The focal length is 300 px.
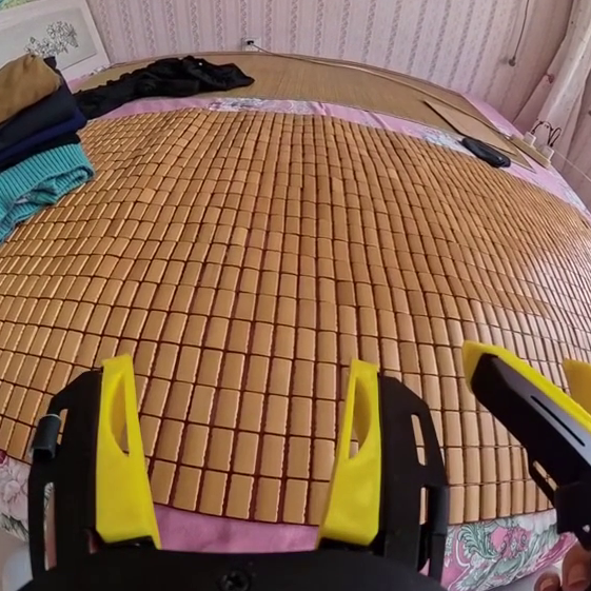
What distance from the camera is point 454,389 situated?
0.972 ft

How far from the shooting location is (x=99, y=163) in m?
0.496

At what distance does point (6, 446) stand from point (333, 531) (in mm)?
336

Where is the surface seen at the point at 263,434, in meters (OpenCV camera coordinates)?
(-0.026, 0.123, 0.244)

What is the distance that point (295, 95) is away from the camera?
0.832 meters

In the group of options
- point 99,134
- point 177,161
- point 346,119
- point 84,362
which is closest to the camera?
point 84,362

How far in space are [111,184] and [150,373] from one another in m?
0.379

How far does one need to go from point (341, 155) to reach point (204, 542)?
64.6 centimetres

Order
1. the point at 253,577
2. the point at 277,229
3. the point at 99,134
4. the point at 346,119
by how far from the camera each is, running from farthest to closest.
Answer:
the point at 346,119 > the point at 99,134 > the point at 277,229 > the point at 253,577

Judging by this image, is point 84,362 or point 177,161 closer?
point 84,362

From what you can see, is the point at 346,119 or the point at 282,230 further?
the point at 346,119

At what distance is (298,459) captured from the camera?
233 millimetres

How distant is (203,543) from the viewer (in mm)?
175

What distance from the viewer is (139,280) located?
32.7 cm

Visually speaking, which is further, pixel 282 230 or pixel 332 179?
pixel 332 179

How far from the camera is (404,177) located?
55.8 cm

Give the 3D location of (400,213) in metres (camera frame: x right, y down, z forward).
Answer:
(0.178, -0.140, 0.484)

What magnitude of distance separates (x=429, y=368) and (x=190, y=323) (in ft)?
0.873

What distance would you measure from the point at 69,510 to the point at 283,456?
0.703 feet

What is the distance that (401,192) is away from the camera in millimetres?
522

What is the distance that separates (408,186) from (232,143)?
35.1 cm

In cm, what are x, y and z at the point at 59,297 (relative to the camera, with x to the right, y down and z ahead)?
(-28.7, -0.9, 29.1)

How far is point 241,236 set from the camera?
0.396 meters
